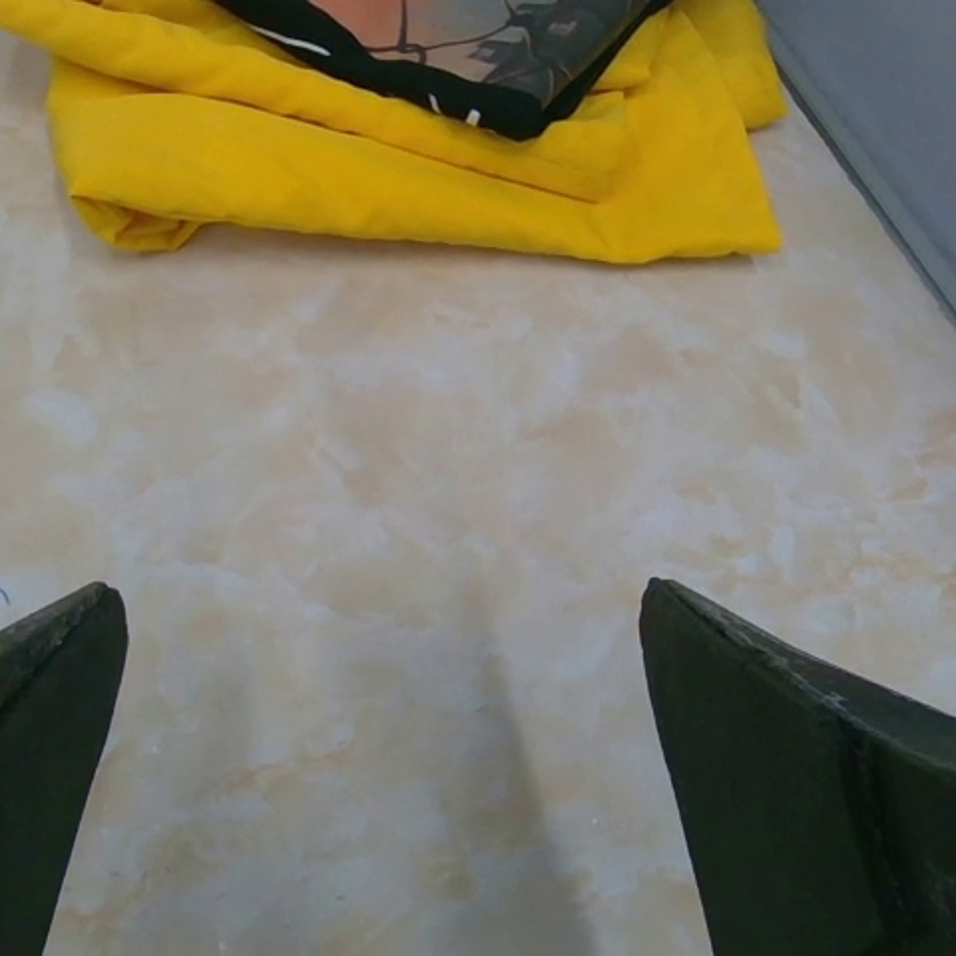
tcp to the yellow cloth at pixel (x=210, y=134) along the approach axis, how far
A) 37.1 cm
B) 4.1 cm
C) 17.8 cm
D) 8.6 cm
C) 17.8 cm

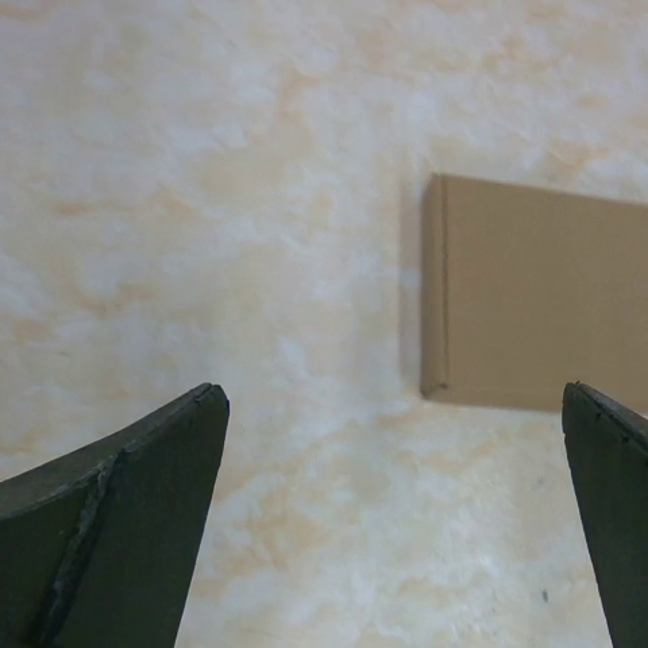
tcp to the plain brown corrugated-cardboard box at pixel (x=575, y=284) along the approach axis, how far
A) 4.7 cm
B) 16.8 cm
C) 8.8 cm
B) 16.8 cm

